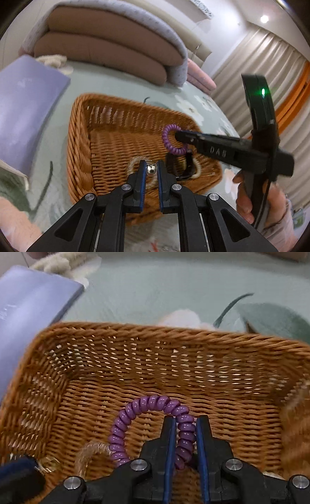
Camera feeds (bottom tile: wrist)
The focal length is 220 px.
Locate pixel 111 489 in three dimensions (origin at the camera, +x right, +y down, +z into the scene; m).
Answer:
(-0.016, 0.038, 0.067)

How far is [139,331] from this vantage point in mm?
189

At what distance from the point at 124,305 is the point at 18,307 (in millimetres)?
180

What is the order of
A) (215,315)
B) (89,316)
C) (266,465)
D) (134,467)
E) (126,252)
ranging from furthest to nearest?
(126,252)
(89,316)
(215,315)
(266,465)
(134,467)

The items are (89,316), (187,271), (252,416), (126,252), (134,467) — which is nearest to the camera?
(134,467)

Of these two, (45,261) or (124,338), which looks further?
(45,261)

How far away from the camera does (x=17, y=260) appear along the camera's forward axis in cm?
91.7

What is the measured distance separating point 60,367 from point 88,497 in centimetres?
18.6

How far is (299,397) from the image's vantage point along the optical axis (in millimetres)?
163

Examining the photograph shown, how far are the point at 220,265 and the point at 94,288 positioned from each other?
221 mm

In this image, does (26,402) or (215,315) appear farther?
(215,315)

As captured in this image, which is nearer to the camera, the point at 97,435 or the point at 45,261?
the point at 97,435

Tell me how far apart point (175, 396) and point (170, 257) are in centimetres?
28.2

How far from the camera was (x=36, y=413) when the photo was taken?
0.200 meters

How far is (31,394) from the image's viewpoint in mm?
196

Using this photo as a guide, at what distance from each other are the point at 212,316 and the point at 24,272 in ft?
1.154

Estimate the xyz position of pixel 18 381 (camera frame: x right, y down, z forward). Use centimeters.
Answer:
(-13.6, 0.5, 18.4)

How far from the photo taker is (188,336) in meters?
0.178

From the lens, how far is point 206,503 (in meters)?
0.066

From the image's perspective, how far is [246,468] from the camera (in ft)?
0.246

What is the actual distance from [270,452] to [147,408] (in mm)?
125

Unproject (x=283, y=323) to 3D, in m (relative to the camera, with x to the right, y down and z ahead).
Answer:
(0.173, -0.074, 0.252)

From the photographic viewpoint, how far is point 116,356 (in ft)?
0.681
